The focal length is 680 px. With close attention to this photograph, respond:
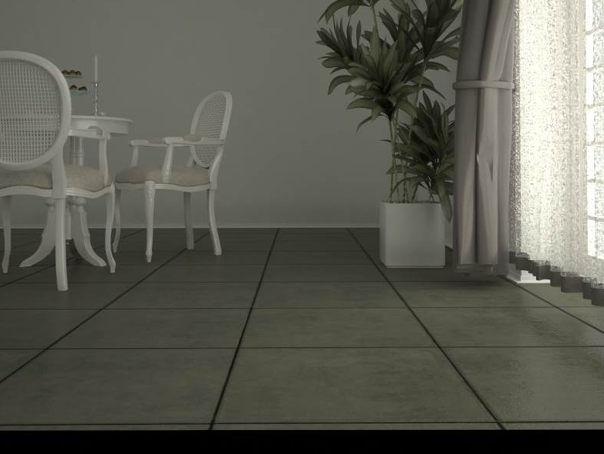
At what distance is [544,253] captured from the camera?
2752 millimetres

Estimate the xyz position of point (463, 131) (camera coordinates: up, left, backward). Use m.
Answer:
(0.43, -0.74, -3.07)

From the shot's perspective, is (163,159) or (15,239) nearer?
(15,239)

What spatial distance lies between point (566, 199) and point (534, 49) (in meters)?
0.72

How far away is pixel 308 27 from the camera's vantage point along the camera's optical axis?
6.13 meters

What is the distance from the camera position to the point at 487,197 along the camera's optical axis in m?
3.06

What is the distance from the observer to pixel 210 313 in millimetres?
2619

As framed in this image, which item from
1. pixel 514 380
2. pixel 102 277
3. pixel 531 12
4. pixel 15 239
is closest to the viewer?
pixel 514 380

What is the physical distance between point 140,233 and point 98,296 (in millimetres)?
2836

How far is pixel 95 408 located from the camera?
161 cm

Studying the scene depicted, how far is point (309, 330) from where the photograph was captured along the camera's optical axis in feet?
7.74

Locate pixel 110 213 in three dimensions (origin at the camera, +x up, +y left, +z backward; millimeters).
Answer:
(72, 997, -3570)

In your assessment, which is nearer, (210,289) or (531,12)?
(531,12)

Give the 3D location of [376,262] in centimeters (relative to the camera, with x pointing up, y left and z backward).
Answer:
(-20, -43, -400)

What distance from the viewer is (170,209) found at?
6.27 metres

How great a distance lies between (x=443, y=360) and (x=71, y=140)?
9.21ft

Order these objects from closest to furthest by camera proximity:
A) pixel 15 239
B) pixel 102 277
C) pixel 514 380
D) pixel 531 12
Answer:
pixel 514 380, pixel 531 12, pixel 102 277, pixel 15 239

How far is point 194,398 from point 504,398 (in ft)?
2.43

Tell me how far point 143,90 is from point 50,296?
356 centimetres

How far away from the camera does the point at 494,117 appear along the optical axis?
306 cm

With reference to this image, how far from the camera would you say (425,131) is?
3.89 m

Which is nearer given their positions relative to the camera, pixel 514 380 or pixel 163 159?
pixel 514 380

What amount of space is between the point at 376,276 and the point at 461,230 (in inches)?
23.3
